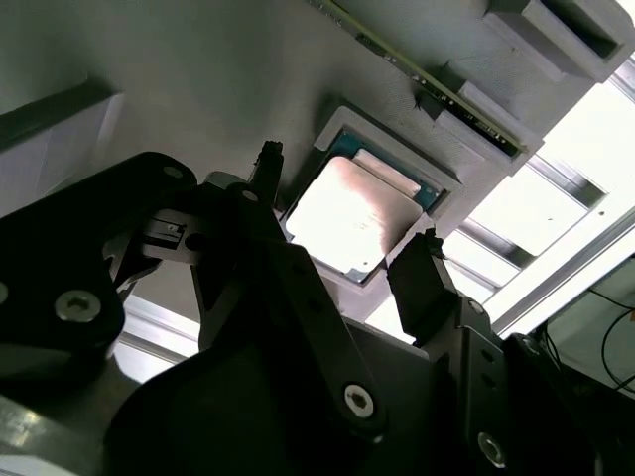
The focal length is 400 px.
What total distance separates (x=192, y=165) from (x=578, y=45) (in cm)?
13.5

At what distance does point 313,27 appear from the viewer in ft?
0.428

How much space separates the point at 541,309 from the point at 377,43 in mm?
164

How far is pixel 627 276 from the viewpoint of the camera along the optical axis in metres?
1.065

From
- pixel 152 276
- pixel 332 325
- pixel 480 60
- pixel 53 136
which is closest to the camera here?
pixel 332 325

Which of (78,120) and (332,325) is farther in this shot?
(78,120)

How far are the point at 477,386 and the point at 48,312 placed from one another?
0.079 m

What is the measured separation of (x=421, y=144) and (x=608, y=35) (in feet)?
0.205

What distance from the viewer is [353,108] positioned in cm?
14.4

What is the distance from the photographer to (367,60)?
5.34 inches

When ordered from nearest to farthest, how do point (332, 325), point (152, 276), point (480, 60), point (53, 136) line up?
point (332, 325), point (53, 136), point (480, 60), point (152, 276)

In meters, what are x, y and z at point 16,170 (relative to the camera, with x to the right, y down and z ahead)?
(-0.079, -0.017, 0.102)

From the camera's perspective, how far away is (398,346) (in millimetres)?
91

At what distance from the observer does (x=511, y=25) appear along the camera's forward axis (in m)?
0.123

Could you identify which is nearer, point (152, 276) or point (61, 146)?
point (61, 146)

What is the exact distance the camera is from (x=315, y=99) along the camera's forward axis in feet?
0.470

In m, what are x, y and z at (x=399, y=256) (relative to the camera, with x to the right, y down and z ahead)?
(0.033, 0.008, 0.153)

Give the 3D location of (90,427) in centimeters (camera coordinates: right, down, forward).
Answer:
(-3.1, 2.7, 5.4)

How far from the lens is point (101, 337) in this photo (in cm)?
5.9

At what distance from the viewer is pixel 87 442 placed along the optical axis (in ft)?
0.172

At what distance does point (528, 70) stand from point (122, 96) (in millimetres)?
146

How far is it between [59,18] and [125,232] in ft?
0.318

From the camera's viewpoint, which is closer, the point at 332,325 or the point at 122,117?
the point at 332,325
